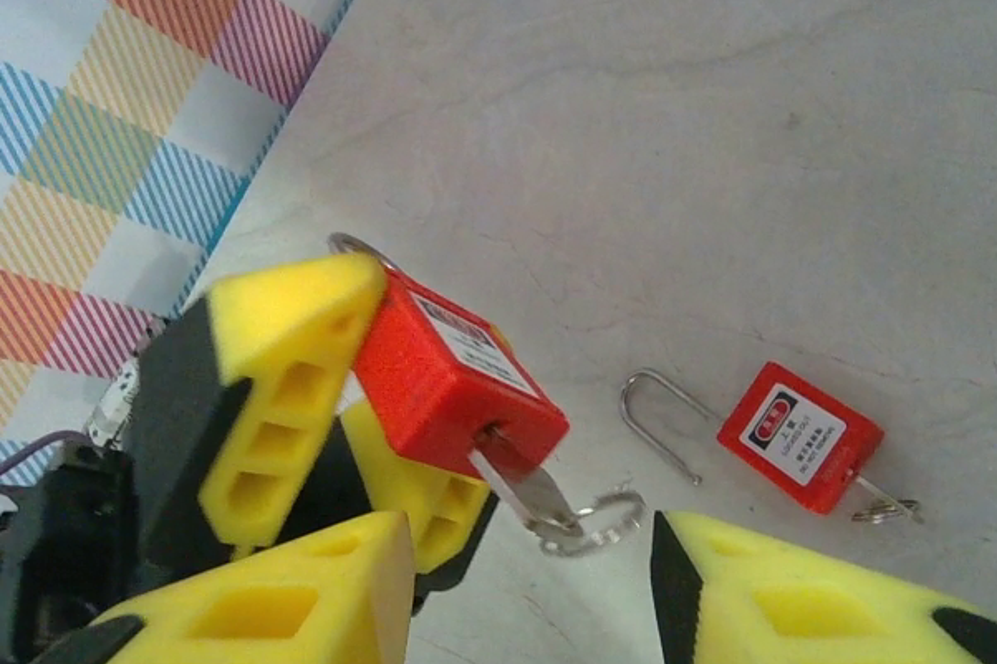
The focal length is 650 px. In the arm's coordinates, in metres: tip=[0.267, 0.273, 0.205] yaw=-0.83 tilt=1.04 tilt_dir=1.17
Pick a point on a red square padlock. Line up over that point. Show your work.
Red square padlock: at (443, 380)
Spot straight below the gripper: (841, 579)
Error right in the image: about -0.021 m
Error up in the image: about 0.030 m
Image right, in the arm's axes = (cos(yaw), sin(yaw)) = (cos(-0.83), sin(-0.83)) = (0.675, -0.738)
Image up, in the arm's axes = (-sin(yaw), cos(yaw)) = (0.738, 0.675)
Move = error right * image right + error up * image up = -0.021 * (0.675, -0.738) + 0.030 * (0.738, 0.675) = (0.008, 0.036) m
New position = tip + move = (0.267, 0.273) + (0.008, 0.036) = (0.275, 0.309) m
Length of the move = sqrt(0.008^2 + 0.036^2) = 0.037 m
Already lined up (within 0.02 m)? 0.037 >= 0.02, so no
